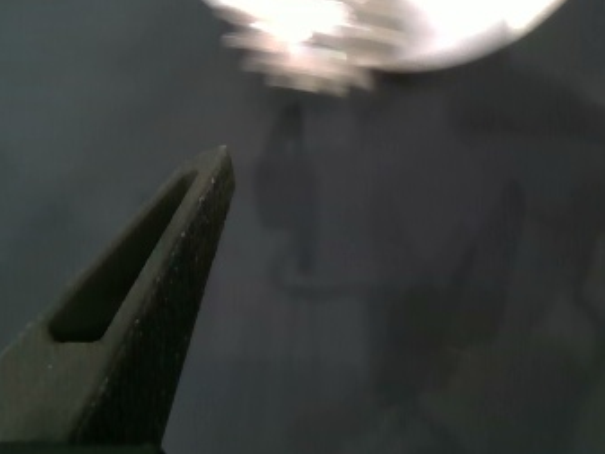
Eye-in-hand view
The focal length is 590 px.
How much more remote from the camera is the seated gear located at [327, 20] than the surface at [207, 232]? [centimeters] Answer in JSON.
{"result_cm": 4.2}
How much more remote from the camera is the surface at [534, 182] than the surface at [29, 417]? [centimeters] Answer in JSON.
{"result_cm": 11.9}
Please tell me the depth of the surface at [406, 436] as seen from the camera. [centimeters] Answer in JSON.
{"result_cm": 24.7}
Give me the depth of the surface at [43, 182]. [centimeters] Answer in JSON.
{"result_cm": 23.5}
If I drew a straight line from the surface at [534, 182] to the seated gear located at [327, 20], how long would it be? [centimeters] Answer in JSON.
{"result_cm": 9.2}
